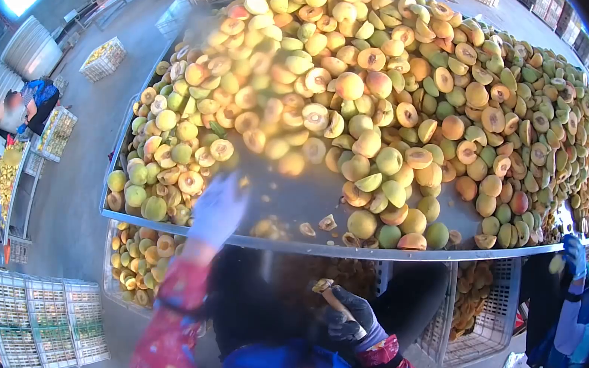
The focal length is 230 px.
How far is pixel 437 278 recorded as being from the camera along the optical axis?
1.368 ft

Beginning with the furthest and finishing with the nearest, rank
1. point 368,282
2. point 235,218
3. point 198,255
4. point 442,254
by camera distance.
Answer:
point 368,282
point 442,254
point 235,218
point 198,255

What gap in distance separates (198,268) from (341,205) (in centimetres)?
32.8

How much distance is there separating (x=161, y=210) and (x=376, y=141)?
0.51 meters

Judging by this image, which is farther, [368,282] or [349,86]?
[368,282]

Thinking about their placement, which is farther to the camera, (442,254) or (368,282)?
(368,282)

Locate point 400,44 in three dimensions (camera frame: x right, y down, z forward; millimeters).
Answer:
(263, -341, 442)

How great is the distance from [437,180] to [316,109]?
317mm

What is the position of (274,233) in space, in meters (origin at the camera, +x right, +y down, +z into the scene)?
(-0.042, 0.107, 0.488)

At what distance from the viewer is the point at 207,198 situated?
0.36 meters

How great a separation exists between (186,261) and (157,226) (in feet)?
0.82

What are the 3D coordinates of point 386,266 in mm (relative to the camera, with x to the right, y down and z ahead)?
(249, 217, 551)

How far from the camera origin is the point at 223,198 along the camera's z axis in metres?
0.35

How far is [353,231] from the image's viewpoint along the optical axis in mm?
459

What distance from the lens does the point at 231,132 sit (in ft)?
2.00

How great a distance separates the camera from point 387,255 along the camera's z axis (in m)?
0.41

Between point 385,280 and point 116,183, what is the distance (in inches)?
32.03

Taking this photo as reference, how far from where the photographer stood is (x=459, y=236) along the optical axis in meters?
0.42

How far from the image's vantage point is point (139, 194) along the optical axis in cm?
50.6

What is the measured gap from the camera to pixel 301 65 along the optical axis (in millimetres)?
483

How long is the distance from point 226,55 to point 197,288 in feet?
1.81

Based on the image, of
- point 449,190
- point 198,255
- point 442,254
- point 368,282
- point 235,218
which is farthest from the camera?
point 368,282

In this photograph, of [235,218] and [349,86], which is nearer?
[235,218]
